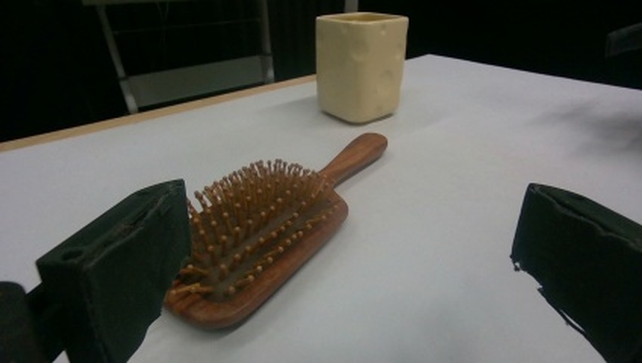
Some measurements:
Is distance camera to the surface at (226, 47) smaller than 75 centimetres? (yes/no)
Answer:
No.
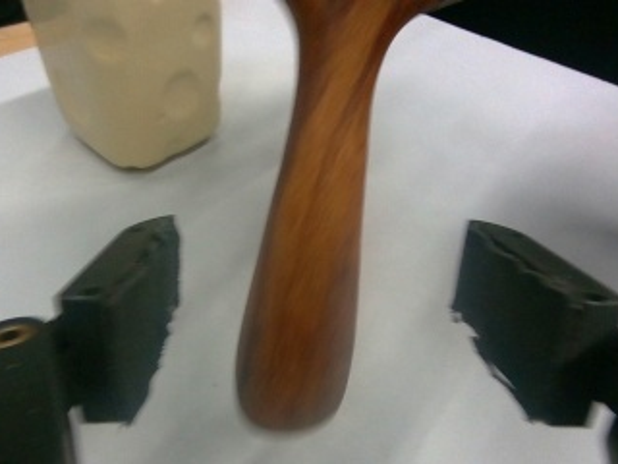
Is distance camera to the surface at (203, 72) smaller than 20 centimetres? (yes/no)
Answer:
No.
